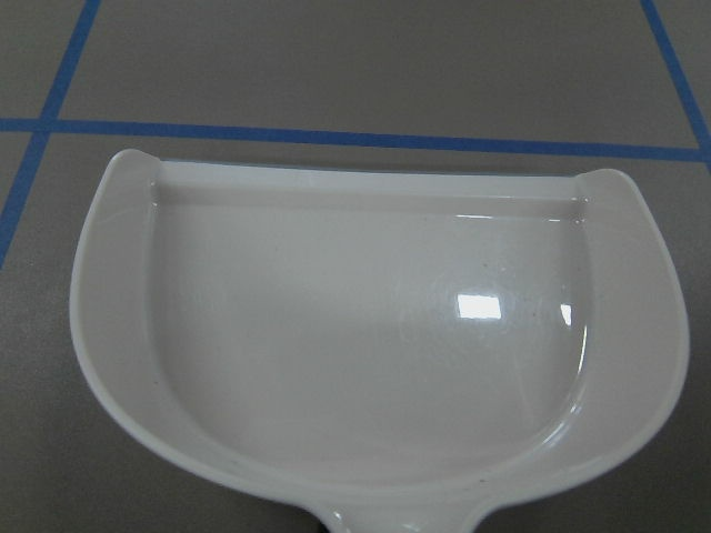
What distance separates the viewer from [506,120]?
0.320 metres

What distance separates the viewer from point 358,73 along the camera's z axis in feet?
1.084

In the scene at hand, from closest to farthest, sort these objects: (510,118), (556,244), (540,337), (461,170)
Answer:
(540,337) → (556,244) → (461,170) → (510,118)

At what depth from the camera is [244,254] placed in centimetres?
26.1

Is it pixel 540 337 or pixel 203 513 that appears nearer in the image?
pixel 203 513

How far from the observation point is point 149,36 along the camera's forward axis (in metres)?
0.337

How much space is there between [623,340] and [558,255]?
54mm

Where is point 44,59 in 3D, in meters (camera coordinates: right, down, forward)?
(-0.195, -0.132, 0.322)

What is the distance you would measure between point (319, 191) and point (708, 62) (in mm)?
295

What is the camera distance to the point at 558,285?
260 mm

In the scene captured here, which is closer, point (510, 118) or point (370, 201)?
point (370, 201)

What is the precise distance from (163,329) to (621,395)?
0.676 ft

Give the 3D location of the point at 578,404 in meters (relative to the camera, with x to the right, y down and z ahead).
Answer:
(0.099, 0.060, 0.231)

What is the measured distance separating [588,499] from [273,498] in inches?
5.25

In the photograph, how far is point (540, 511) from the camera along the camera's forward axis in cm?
21.6

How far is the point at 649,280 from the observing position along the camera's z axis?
24.6cm

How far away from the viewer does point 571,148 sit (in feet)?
1.024

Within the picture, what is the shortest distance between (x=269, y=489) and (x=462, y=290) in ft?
0.421

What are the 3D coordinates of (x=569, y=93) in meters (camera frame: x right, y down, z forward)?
(0.138, -0.114, 0.334)

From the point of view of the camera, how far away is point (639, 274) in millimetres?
250

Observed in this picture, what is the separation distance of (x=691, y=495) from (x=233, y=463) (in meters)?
0.198

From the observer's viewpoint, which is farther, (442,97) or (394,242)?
(442,97)

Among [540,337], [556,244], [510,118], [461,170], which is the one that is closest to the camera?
[540,337]
